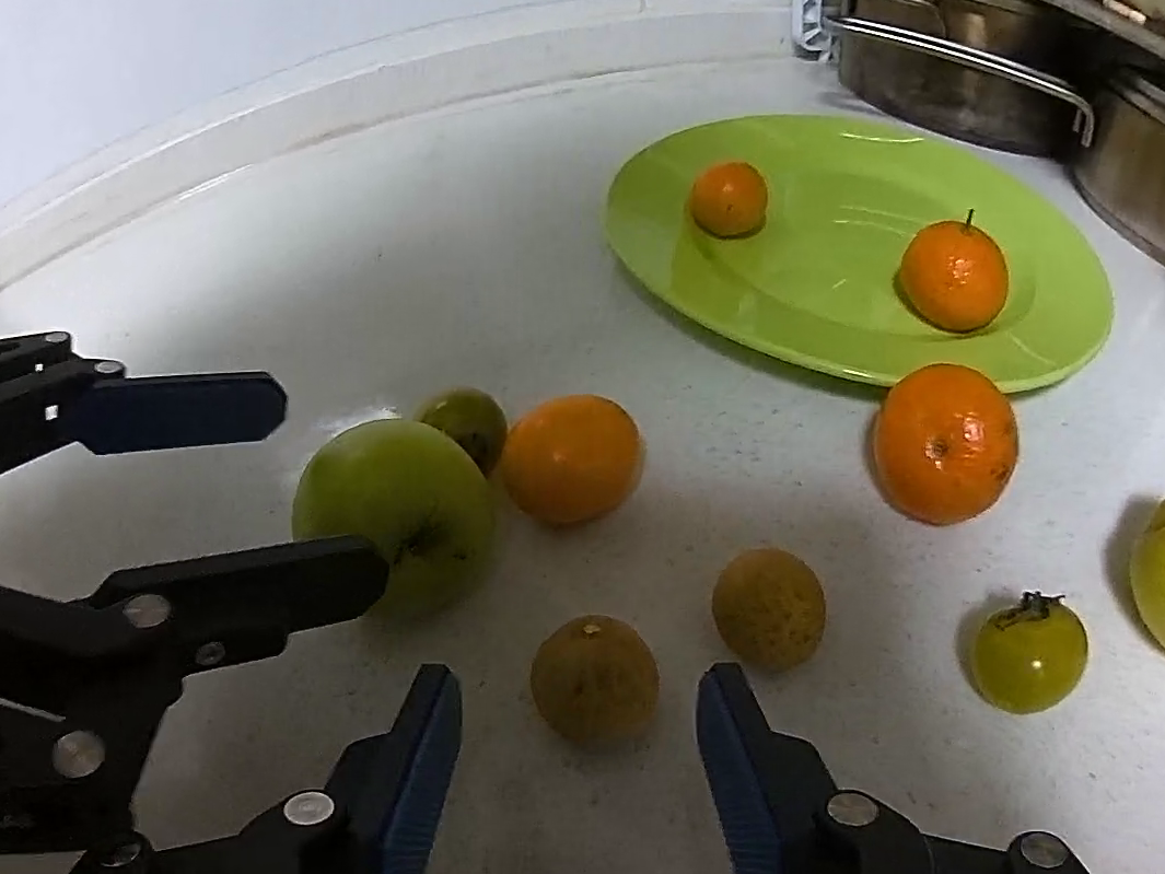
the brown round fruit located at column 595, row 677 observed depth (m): 0.135
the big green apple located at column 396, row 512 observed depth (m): 0.146
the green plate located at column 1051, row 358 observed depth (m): 0.185
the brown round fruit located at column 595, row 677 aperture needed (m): 0.028
